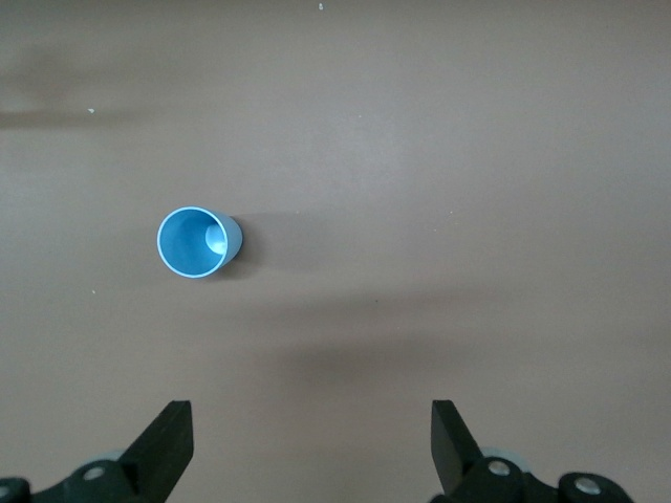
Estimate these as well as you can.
How far is pixel (x=94, y=381) from where the picture was taken (inches)?
22.8 in
distance from camera to pixel (x=347, y=400) (inches)?
22.3 in
Say the depth of pixel (x=533, y=194). [inches]
20.5 in
What's the depth to pixel (x=540, y=38) (inches)?
19.6 in
the camera and pixel (x=501, y=67) more than 9 in apart?
yes
Say whether pixel (x=461, y=97) is located less than 40 in from the camera that shot this.
yes
